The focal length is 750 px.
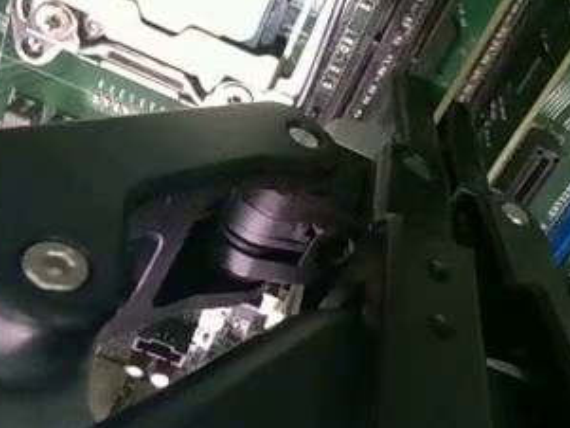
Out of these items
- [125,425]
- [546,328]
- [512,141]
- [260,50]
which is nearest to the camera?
[125,425]

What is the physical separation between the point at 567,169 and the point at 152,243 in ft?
0.402

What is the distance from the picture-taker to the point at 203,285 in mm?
107

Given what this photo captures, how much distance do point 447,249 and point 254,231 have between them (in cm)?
2.9

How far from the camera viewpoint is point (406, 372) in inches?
2.91

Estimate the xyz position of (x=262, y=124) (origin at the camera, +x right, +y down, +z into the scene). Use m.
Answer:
(-0.003, -0.014, 0.113)

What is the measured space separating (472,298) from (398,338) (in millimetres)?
16

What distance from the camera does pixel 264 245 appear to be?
0.113 metres

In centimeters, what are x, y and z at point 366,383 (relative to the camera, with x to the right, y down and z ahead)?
(0.8, 1.7, 7.5)

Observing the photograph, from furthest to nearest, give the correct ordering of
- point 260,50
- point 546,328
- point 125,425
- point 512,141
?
point 260,50, point 512,141, point 546,328, point 125,425

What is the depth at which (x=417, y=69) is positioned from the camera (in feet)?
0.570

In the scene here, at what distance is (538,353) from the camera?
9.3cm

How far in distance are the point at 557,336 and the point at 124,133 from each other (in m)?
0.060

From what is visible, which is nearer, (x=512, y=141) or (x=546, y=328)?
(x=546, y=328)

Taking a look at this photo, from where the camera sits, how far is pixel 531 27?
0.160 m

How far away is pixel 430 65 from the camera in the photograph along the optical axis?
0.566 ft

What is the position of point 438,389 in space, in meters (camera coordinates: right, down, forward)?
(0.015, 0.017, 0.074)

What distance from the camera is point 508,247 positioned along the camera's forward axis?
0.113 meters

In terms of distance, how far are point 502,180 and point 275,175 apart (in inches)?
3.65

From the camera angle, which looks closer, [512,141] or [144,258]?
[144,258]

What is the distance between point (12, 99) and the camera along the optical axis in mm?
200

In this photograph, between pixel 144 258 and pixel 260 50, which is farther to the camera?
pixel 260 50
